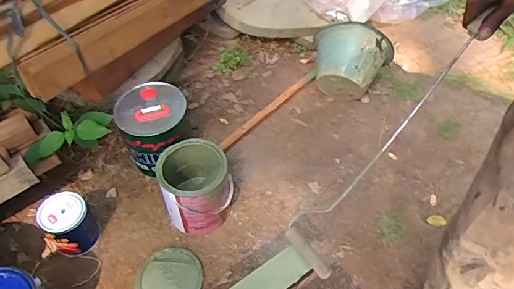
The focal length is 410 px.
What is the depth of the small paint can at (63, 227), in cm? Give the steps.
Opposite edges: (51, 194), (83, 254)
Physical size ≈ 16.6 cm
Apparent size = √((83 − 51)² + (254 − 194)²) = 68 px
Distance from the camera = focal length × physical size / apparent size = 410 × 16.6 / 68 = 100.1 cm
